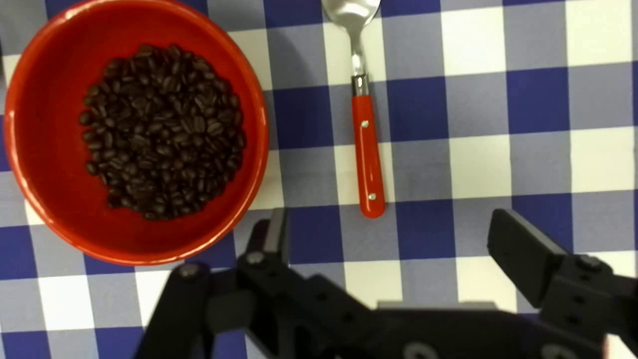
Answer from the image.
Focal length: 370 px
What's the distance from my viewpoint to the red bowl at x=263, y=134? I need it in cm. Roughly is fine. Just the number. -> 21
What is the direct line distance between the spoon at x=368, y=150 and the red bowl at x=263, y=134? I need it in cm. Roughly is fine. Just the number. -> 8
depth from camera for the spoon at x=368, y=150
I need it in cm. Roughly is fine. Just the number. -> 25
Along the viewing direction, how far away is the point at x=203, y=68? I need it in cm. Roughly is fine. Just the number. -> 25
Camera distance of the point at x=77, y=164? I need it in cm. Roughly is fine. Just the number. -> 26
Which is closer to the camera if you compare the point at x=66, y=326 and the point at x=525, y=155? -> point at x=525, y=155
